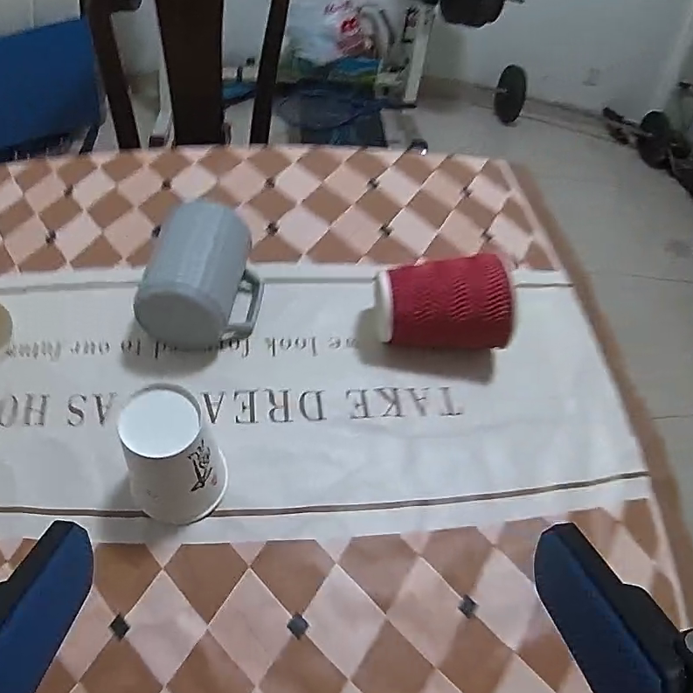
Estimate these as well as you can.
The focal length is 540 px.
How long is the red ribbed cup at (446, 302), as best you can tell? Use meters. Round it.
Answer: 0.11 m.
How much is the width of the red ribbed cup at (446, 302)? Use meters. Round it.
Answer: 0.07 m.
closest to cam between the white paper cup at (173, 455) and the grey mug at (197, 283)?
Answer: The white paper cup.
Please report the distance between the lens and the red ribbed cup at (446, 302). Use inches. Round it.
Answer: 16 in.
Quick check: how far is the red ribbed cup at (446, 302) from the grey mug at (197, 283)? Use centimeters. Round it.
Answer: 19 cm.
